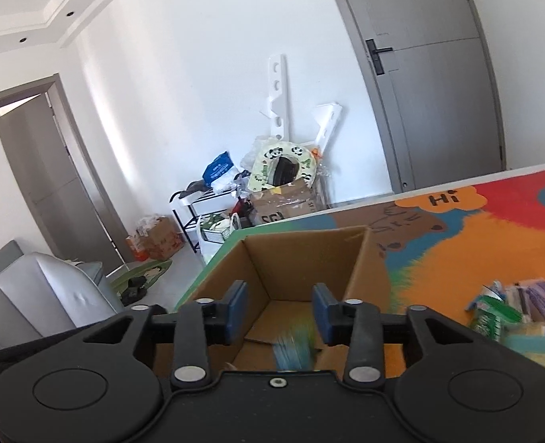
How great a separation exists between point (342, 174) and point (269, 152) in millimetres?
582

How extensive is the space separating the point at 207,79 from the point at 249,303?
1942mm

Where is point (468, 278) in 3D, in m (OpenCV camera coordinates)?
(0.225, 0.066, 0.286)

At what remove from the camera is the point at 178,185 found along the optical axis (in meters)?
2.404

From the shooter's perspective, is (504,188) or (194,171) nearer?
(504,188)

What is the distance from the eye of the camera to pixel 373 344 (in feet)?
0.227

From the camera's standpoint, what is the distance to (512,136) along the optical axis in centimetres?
133.5

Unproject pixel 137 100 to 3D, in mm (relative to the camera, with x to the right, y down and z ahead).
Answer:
(-1112, -983, 2120)

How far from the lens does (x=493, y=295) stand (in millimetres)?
212

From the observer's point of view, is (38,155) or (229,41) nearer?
(229,41)

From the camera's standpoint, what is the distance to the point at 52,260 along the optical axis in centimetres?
70.5

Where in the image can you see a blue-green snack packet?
[294,347]

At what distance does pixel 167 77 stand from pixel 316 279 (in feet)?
7.090

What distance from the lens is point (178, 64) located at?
6.176ft

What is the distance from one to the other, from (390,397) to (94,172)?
2.933 m

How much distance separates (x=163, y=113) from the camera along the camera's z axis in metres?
2.114

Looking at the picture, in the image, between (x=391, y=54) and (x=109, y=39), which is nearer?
(x=391, y=54)

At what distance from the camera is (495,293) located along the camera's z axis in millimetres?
213
